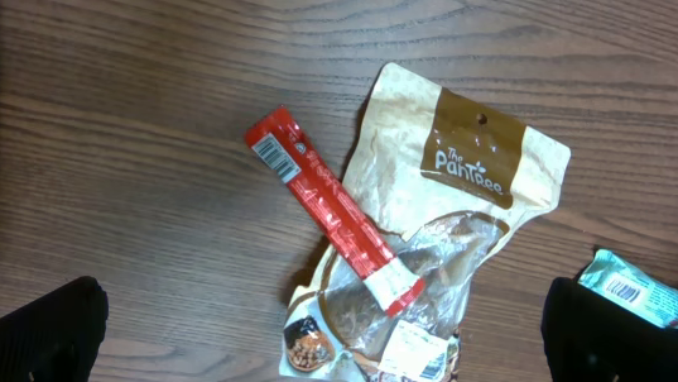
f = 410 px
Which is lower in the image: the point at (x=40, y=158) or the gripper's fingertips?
the gripper's fingertips
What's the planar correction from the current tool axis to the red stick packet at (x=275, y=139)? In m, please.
left 0.028m, then down 0.037m
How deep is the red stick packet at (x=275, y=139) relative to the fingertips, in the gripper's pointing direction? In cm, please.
17.7cm
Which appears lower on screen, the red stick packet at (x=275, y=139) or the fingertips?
the fingertips
